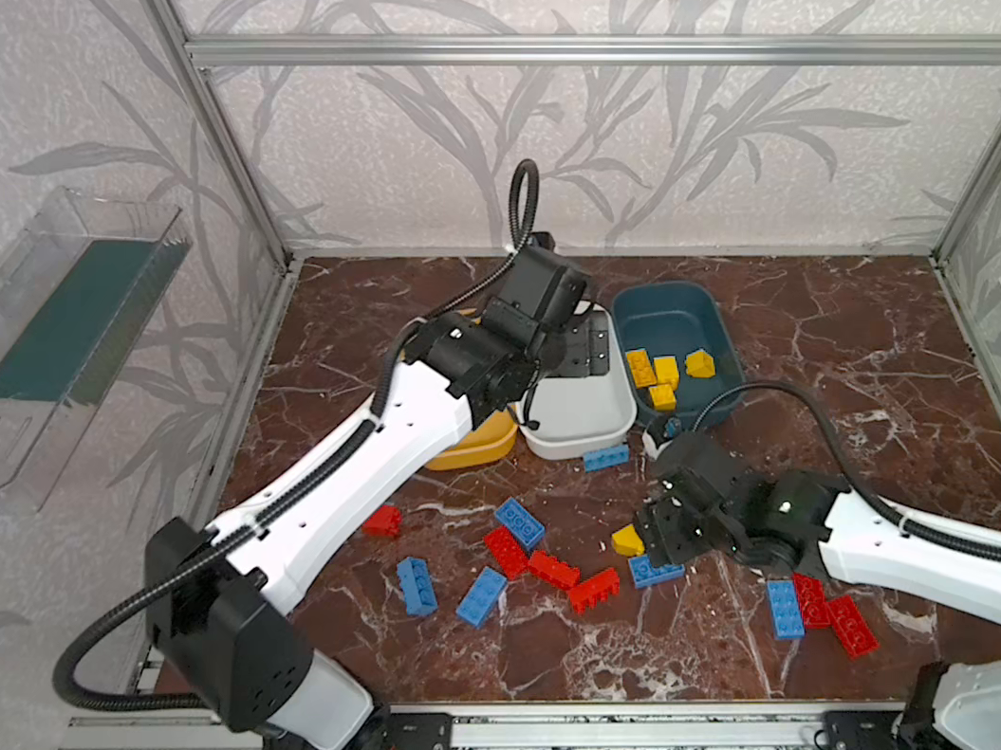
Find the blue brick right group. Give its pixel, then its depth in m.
(785, 605), 0.839 m
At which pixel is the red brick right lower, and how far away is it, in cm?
(855, 634), 81.3 cm
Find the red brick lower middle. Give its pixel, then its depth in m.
(593, 593), 0.839 m
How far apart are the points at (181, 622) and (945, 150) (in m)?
1.17
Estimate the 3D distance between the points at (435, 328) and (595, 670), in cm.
49.5
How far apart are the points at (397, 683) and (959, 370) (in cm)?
90.8
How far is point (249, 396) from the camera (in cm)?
107.1
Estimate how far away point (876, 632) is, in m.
0.83
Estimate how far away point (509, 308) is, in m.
0.58
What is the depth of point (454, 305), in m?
0.59
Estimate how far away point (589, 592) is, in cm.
84.1
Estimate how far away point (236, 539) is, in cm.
43.0
